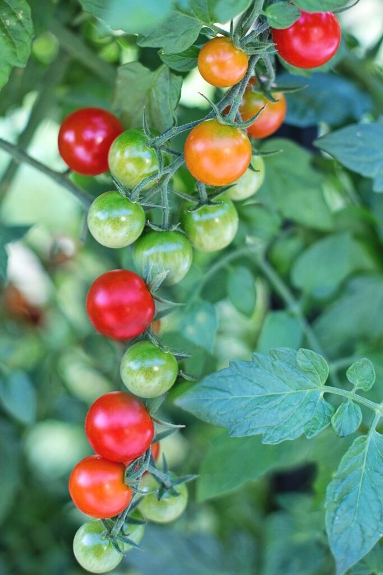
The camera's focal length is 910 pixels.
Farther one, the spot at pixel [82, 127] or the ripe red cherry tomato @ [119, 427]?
The spot at pixel [82, 127].
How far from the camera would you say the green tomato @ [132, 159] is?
About 36.0 centimeters.
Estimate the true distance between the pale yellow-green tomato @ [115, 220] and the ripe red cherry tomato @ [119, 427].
About 7.9 centimeters.
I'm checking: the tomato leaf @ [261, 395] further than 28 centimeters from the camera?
Yep.
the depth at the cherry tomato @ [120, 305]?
About 35.1 centimeters.
